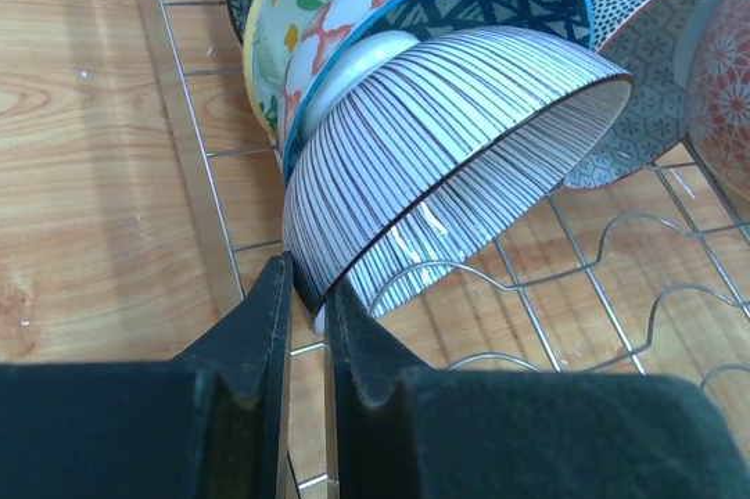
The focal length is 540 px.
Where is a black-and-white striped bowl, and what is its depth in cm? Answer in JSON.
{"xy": [452, 137], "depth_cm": 12.0}
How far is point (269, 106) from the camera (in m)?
0.199
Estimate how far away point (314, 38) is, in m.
0.157
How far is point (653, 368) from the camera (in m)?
0.283
